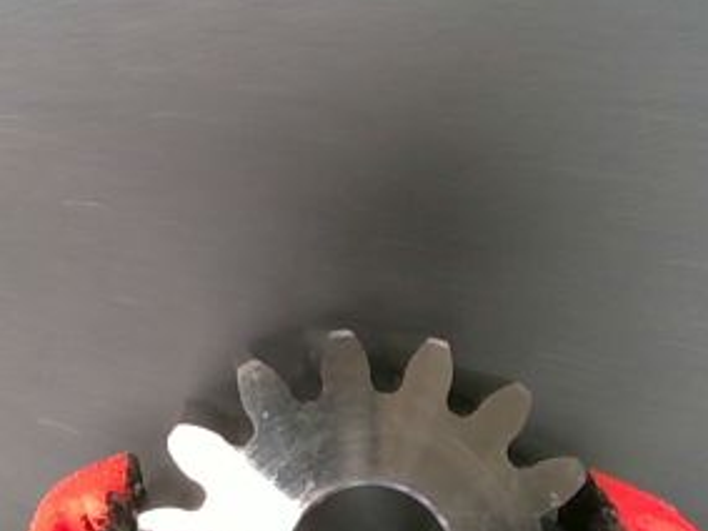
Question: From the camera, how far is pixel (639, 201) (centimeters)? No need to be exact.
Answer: 12 centimeters.

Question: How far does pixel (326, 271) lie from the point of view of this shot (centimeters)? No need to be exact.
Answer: 11 centimeters.

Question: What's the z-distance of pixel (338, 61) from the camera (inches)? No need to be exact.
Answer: 5 inches.

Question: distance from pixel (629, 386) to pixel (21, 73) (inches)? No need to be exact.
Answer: 3 inches.

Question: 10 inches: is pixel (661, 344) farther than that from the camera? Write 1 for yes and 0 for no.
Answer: 0

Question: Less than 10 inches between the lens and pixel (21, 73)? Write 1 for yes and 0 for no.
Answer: 1

